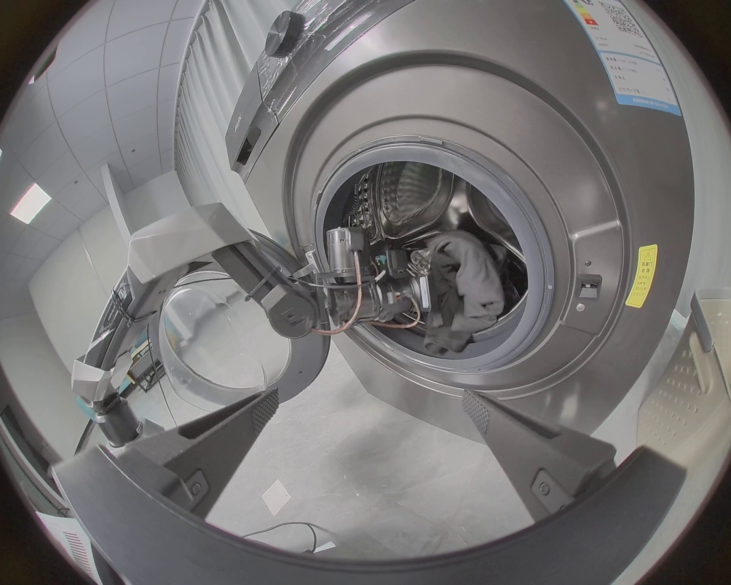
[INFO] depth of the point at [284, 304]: 21 cm
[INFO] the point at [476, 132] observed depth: 11 cm
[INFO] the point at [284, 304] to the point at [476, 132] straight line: 23 cm
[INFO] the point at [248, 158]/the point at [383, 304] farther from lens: The point at [248, 158]
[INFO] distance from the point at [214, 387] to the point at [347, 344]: 36 cm
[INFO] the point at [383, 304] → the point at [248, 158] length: 35 cm
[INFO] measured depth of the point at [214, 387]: 39 cm
